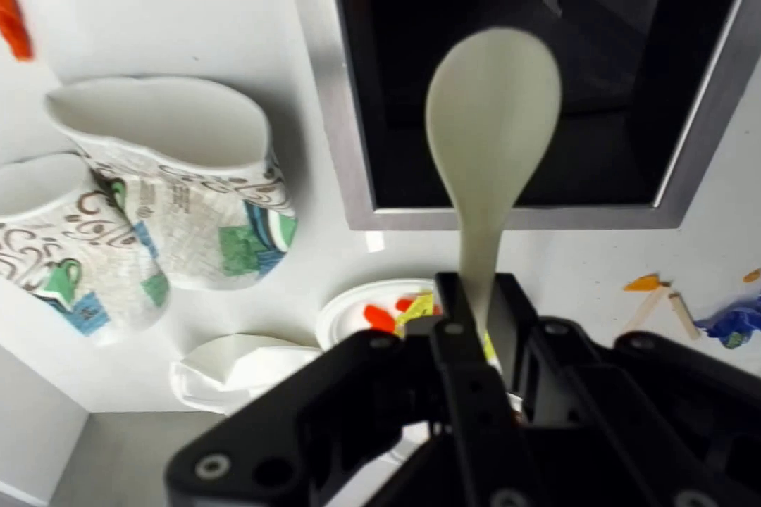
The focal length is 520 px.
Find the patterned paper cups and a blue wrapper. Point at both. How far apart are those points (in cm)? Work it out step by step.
Patterned paper cups: pixel (199, 203), depth ≈ 27.4 cm
Blue wrapper: pixel (742, 317), depth ≈ 33.7 cm
Offset across the image ≈ 33.9 cm
Depth offset = 33.7 - 27.4 = 6.3 cm
Distance = √(offset across the image² + depth offset²) = √(33.9² + 6.3²) = 34.5 cm
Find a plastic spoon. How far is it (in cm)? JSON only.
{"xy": [494, 105], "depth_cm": 15.5}
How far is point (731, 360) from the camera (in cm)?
38.9
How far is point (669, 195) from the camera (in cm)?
27.1
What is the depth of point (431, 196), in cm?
29.1
